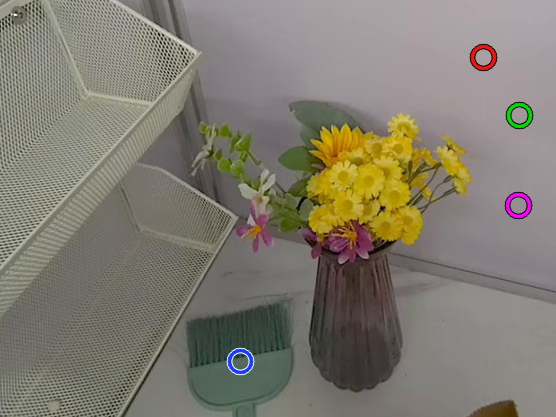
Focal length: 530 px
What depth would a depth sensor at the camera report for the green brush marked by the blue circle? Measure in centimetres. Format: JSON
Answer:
{"estimate_cm": 62.1}
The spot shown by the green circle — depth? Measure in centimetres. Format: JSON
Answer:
{"estimate_cm": 52.3}
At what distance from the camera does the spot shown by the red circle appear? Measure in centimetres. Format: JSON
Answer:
{"estimate_cm": 50.1}
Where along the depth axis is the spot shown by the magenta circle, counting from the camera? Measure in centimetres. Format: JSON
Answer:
{"estimate_cm": 59.1}
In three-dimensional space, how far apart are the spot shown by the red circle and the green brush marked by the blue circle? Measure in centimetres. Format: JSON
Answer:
{"estimate_cm": 40.7}
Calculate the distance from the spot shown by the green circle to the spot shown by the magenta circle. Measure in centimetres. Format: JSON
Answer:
{"estimate_cm": 11.3}
